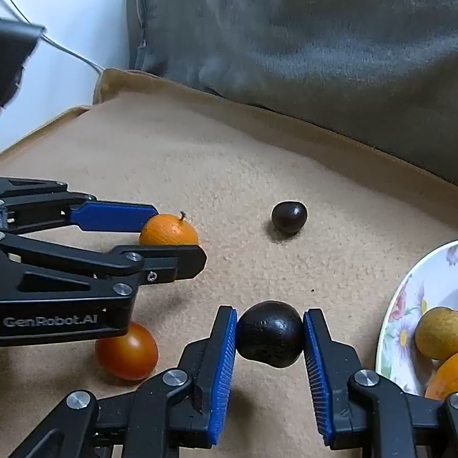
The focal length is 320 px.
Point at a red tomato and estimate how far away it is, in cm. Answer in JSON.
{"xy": [127, 350], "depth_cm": 13.7}
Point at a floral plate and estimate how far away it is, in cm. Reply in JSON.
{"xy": [429, 266], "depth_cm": 16.3}
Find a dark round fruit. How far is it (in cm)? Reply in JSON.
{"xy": [270, 333], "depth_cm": 11.3}
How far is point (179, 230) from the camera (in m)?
0.178
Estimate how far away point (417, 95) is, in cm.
19.0
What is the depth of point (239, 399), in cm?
14.4
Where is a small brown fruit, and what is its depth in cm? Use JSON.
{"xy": [445, 332], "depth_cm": 12.9}
